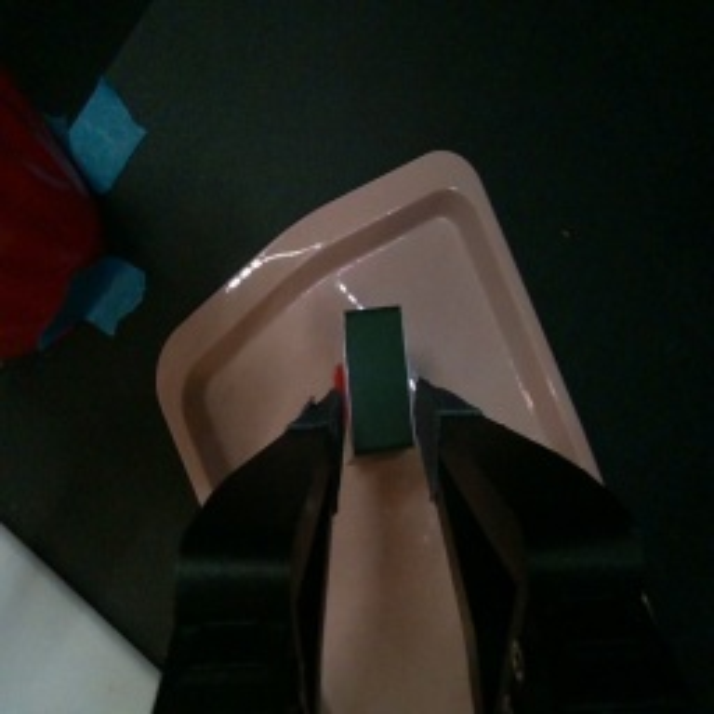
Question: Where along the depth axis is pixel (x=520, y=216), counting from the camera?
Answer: 19.4 centimeters.

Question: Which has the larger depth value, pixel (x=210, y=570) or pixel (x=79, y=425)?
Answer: Pixel (x=79, y=425).

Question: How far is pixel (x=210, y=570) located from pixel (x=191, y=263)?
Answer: 13.1 centimeters.

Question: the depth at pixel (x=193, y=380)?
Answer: 17.3 centimeters.

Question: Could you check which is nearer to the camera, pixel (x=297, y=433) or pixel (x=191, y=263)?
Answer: Pixel (x=297, y=433).

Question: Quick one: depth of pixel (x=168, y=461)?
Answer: 17.8 centimeters.

